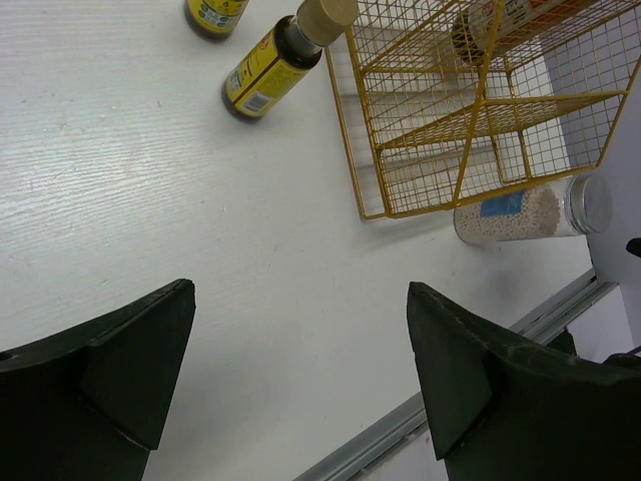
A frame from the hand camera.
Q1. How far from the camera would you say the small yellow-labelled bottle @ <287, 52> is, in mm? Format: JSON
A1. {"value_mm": 257}

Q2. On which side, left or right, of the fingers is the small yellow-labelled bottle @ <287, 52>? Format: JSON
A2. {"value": "left"}

